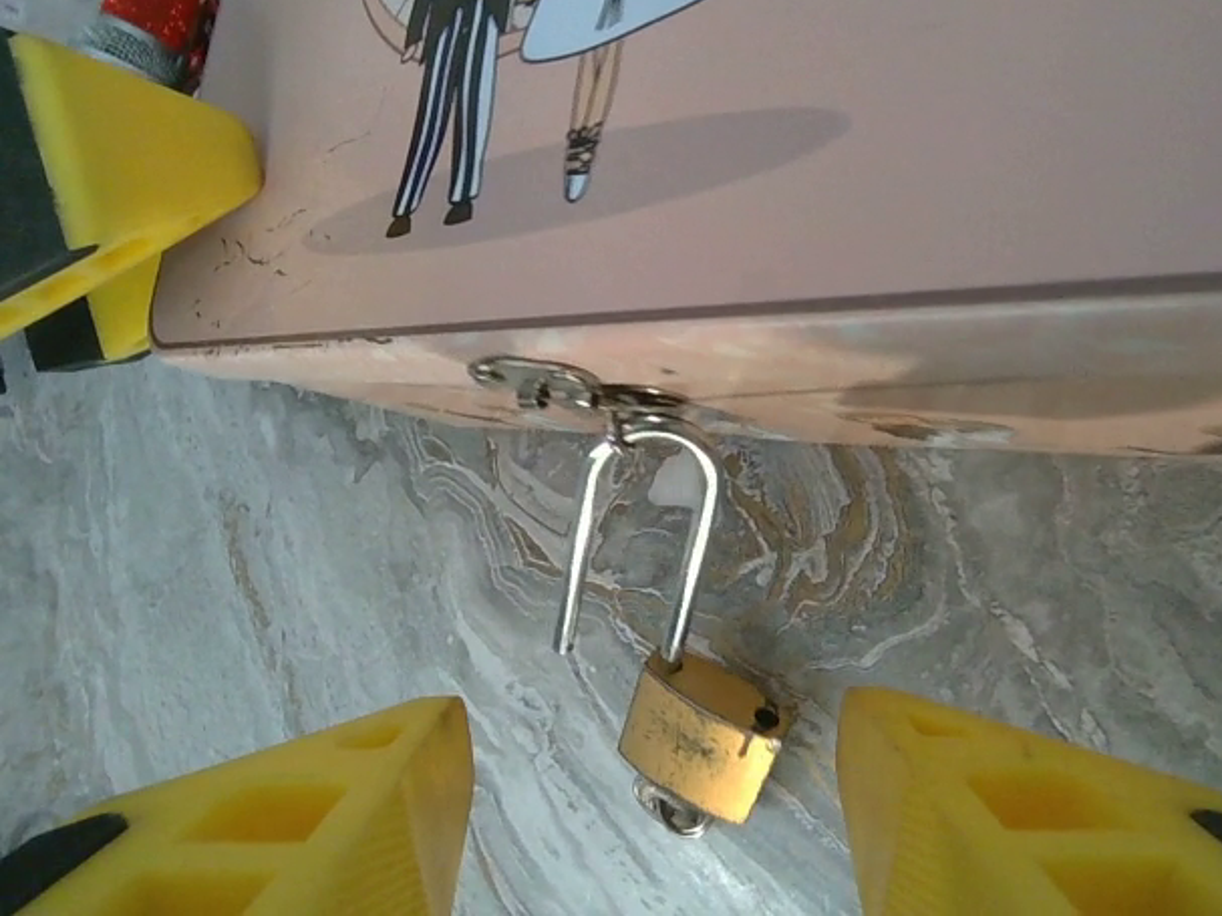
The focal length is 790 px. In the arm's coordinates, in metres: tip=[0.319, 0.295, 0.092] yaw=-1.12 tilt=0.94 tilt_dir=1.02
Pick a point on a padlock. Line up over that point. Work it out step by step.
Padlock: at (697, 733)
Where the gripper would land: (884, 708)
Gap right in the image ≈ -0.029 m
Gap up in the image ≈ -0.004 m
Image right, in the arm's axes = (cos(yaw), sin(yaw)) = (cos(-1.12), sin(-1.12)) = (0.436, -0.900)
Image up, in the arm's axes = (-sin(yaw), cos(yaw)) = (0.900, 0.436)
Move = gap right × image right + gap up × image up = -0.029 × (0.436, -0.900) + (-0.004) × (0.900, 0.436) = (-0.016, 0.024) m
Goal = tip + move = (0.319, 0.295) + (-0.016, 0.024) = (0.303, 0.319) m
Distance to move = √((-0.016)² + 0.024²) = 0.029 m
Lined up to begin with (within 0.02 m)? 0.029 ≥ 0.02, so no
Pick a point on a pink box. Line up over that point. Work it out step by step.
Pink box: at (806, 154)
Where the gripper would land: (884, 708)
Gap right in the image ≈ 0.032 m, after correcting for the viewing angle (in raw pixels, the point is left of the landing spot)
Gap up in the image ≈ 0.057 m
Image right, in the arm's axes = (cos(yaw), sin(yaw)) = (cos(-1.12), sin(-1.12)) = (0.436, -0.900)
Image up, in the arm's axes = (-sin(yaw), cos(yaw)) = (0.900, 0.436)
Move = gap right × image right + gap up × image up = 0.032 × (0.436, -0.900) + 0.057 × (0.900, 0.436) = (0.065, -0.004) m
Goal = tip + move = (0.319, 0.295) + (0.065, -0.004) = (0.384, 0.291) m
Distance to move = √(0.065² + (-0.004)²) = 0.065 m
Lined up to begin with (within 0.02 m)? 0.065 ≥ 0.02, so no
